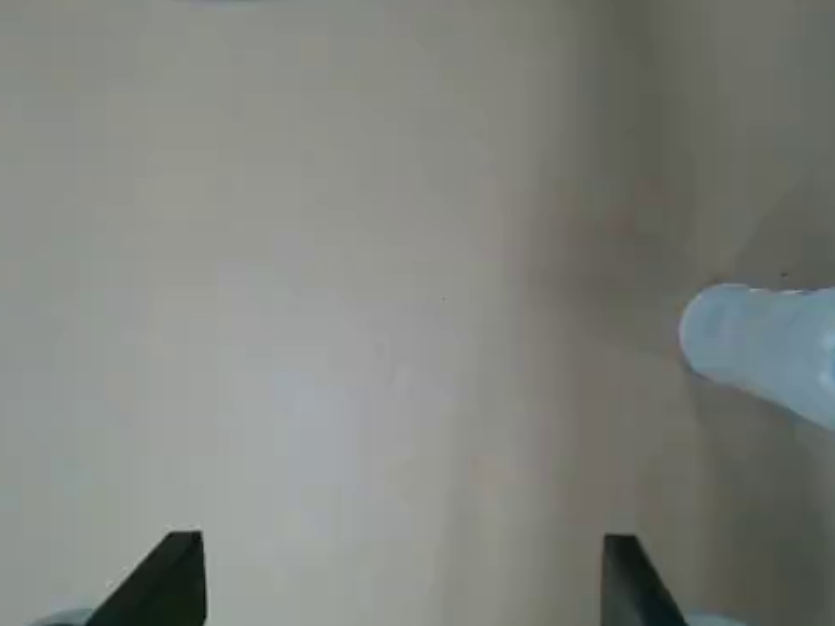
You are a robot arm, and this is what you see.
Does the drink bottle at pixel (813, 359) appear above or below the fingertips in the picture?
Above.
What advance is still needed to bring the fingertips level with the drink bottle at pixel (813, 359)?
Approximately 0.236 m.
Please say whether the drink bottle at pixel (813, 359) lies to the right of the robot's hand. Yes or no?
yes
